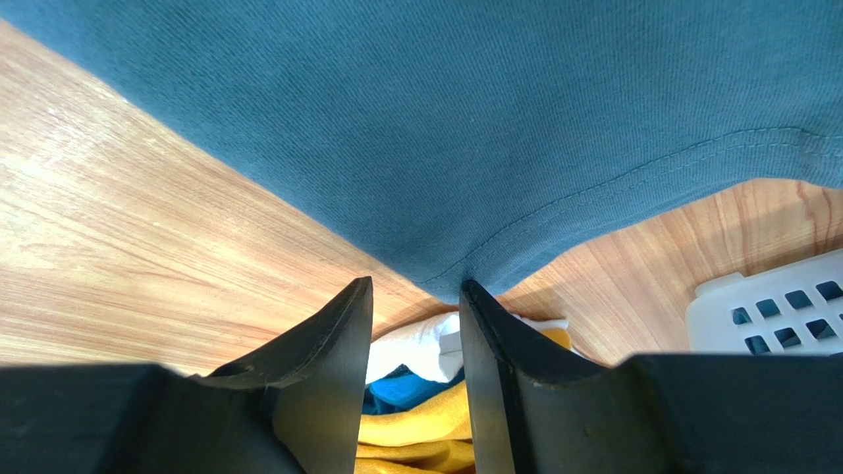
fingertips to the white basket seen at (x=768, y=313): 0.154 metres.
